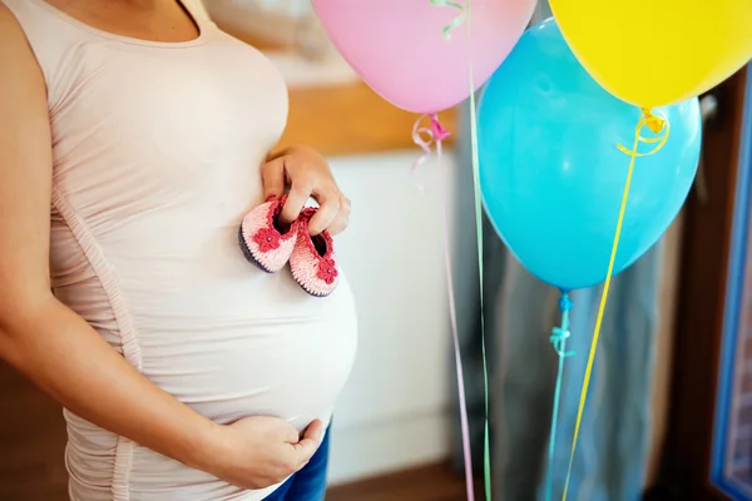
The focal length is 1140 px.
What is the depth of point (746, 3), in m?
0.997
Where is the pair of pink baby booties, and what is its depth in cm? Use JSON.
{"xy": [290, 247], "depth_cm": 110.2}
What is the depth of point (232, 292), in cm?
108.8
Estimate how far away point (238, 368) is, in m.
1.089
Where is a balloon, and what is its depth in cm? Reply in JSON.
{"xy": [574, 165], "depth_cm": 117.3}
